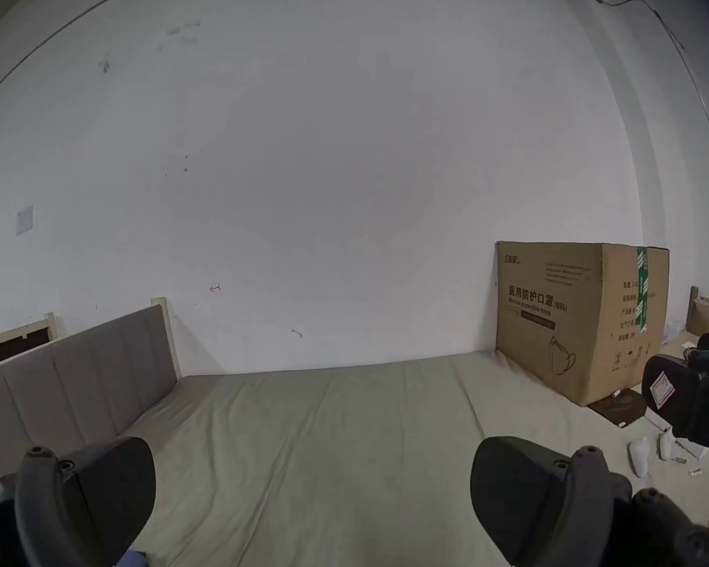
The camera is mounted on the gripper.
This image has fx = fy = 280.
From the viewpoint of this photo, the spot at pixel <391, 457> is 58.9 centimetres away.
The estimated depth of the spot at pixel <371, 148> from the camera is 111.3 centimetres.
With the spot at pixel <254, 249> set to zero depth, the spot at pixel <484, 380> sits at -16.5 centimetres.
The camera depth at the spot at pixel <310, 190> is 111.0 centimetres.
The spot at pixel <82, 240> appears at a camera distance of 99.0 centimetres.
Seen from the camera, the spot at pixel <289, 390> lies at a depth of 96.3 centimetres.
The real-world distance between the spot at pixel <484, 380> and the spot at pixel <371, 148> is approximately 100.6 centimetres.
